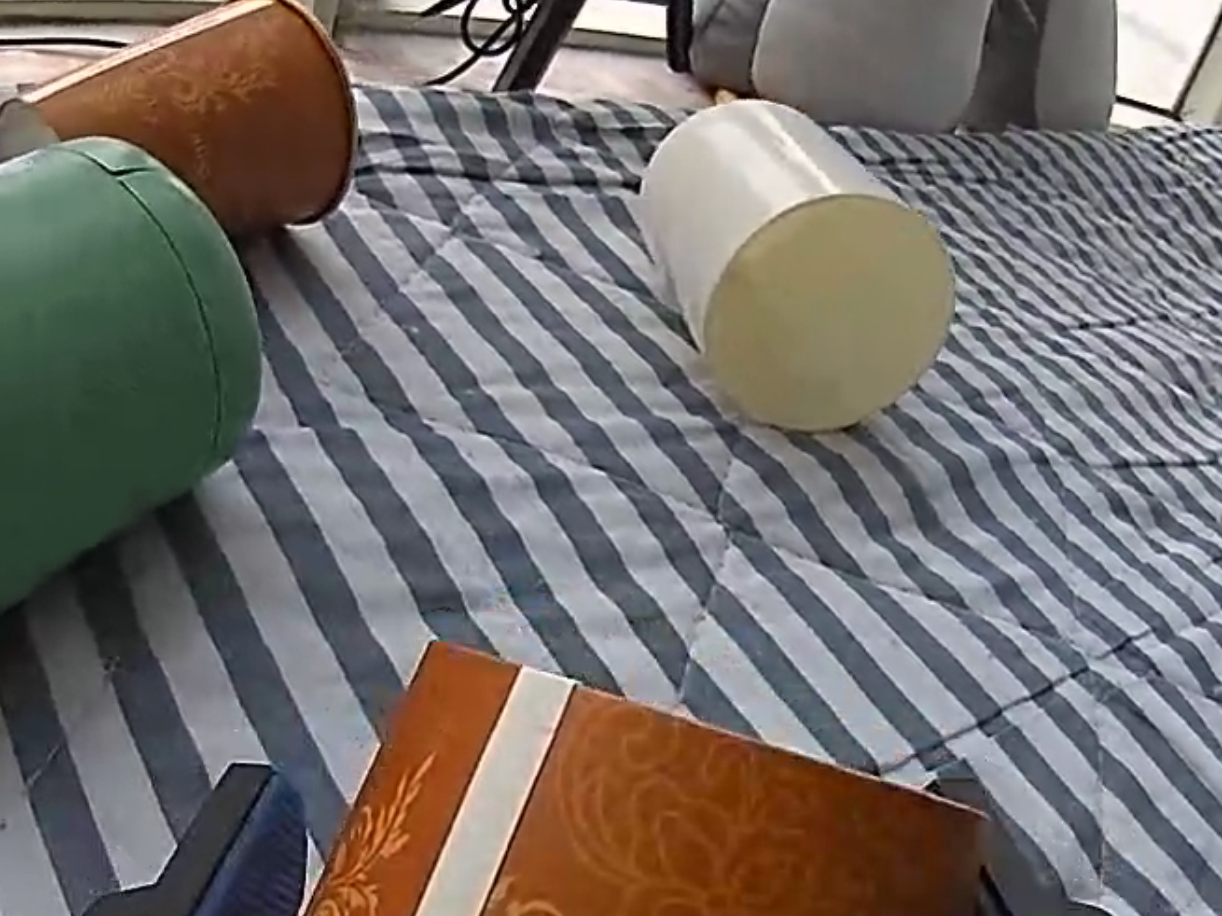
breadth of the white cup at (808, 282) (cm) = 6.7
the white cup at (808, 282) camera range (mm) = 294
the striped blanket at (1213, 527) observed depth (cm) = 36.3
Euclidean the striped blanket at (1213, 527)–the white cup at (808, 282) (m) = 0.187
